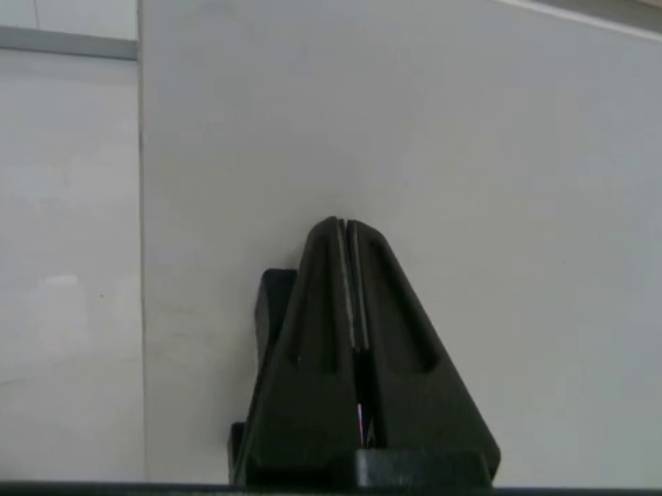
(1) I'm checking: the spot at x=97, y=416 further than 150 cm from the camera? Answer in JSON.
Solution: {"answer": false}
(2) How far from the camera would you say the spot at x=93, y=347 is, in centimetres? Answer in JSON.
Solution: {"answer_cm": 87.1}
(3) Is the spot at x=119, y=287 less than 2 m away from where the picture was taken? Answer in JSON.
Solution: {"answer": true}
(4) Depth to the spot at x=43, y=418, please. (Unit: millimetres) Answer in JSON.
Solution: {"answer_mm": 739}
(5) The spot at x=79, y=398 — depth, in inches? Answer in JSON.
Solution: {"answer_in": 30.8}
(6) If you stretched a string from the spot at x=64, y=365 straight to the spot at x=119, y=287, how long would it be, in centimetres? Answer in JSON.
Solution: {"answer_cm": 21.9}
